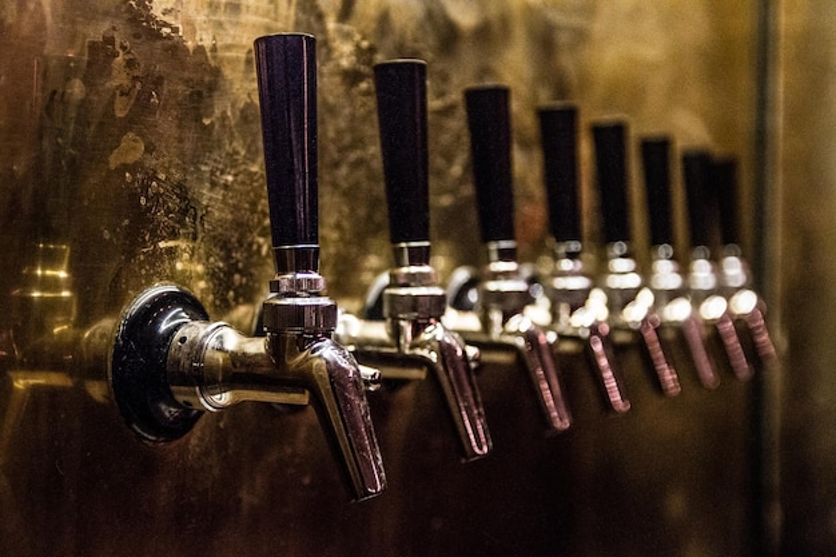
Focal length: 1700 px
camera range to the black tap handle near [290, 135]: 69.3 centimeters
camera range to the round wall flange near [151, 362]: 73.3 centimeters
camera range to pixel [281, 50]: 68.8 centimeters
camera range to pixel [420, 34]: 93.1 centimeters
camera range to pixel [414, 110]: 76.9 centimeters
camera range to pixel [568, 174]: 90.0 centimeters
